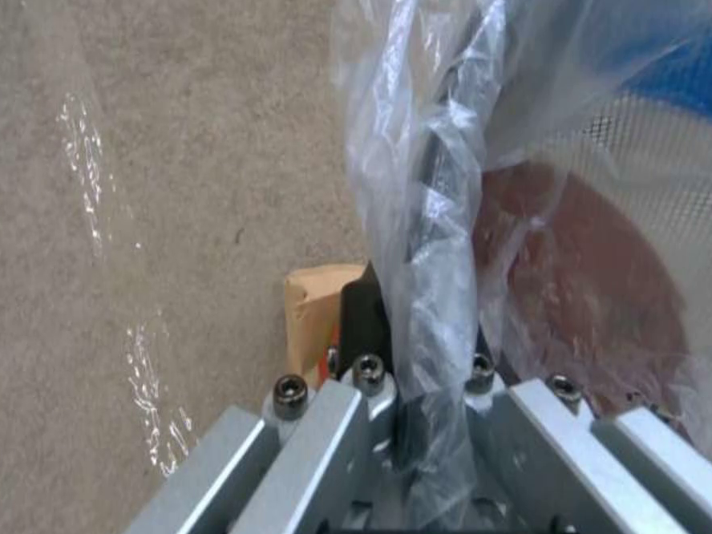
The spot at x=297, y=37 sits 49.5 centimeters from the camera.
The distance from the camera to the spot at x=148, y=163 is 40.9 centimeters.
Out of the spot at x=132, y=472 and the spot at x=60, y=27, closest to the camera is the spot at x=132, y=472.
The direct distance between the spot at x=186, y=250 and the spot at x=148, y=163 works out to 8.2 centimeters.
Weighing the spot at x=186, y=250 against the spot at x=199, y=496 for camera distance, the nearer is the spot at x=199, y=496.
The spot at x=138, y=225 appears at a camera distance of 38.9 centimeters.
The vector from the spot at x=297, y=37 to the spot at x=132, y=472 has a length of 40.1 centimeters.
